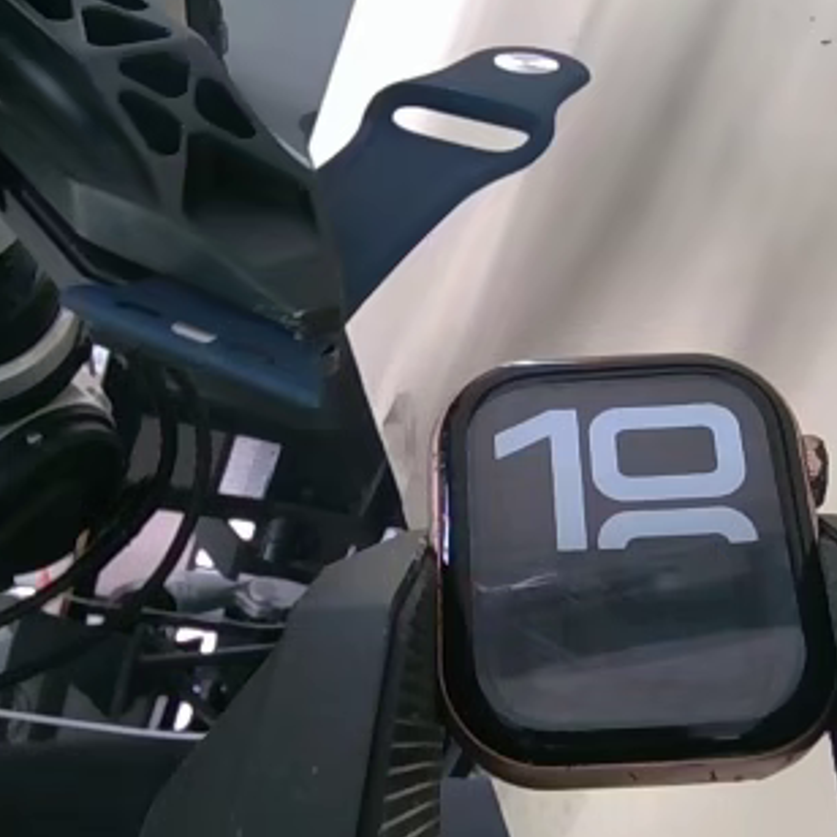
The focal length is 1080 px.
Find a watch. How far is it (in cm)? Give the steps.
Pixel: (629, 561)
Edge pixels: (624, 360), (645, 783)
Size in the image = √((645 − 624)² + (783 − 360)²) = 424 px
Actual size ≈ 3.9 cm
Distance from the camera = focal length × actual size / size in the image = 1080 × 3.9 / 424 = 9.9 cm
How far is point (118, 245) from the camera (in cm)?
11.6
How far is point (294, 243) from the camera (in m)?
0.11
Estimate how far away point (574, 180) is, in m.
0.30
